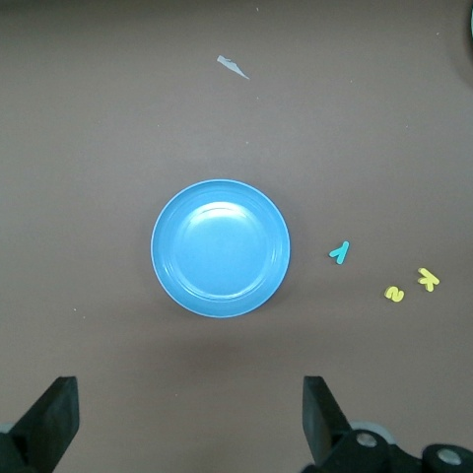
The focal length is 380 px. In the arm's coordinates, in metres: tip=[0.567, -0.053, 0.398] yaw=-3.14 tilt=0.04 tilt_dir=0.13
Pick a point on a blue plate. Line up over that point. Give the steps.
Blue plate: pixel (220, 236)
Going straight down, the gripper lands at: (220, 257)
Gap right in the image ≈ 0.000 m
Gap up in the image ≈ 0.031 m
Image right, in the arm's axes = (cos(yaw), sin(yaw)) = (cos(-3.14), sin(-3.14)) = (-1.000, -0.002)
Image up, in the arm's axes = (-sin(yaw), cos(yaw)) = (0.002, -1.000)
Move = gap right × image right + gap up × image up = 0.000 × (-1.000, -0.002) + 0.031 × (0.002, -1.000) = (0.000, -0.031) m
New position = tip + move = (0.567, -0.053) + (0.000, -0.031) = (0.567, -0.084) m
Length of the move = √(0.000² + (-0.031)²) = 0.031 m
Lined up before moving (within 0.02 m)? 0.031 ≥ 0.02, so no
